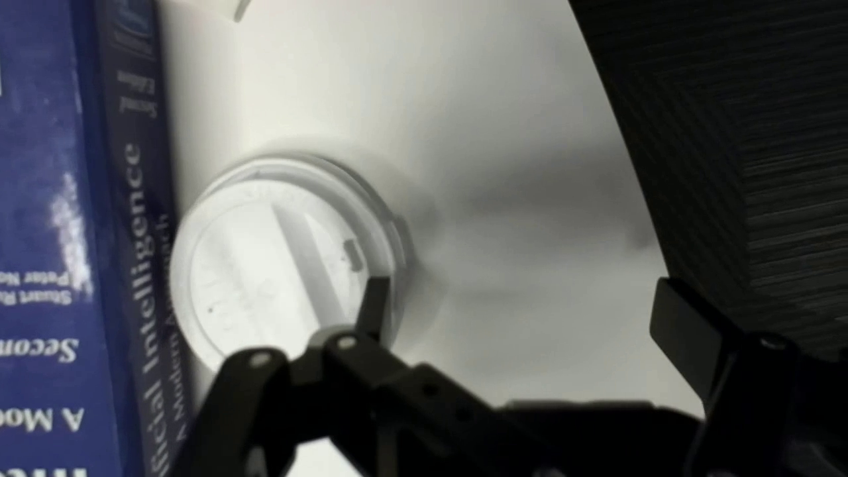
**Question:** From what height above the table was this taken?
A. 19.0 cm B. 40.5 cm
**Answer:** A

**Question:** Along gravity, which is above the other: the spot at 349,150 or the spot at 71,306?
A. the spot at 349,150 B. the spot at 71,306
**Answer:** B

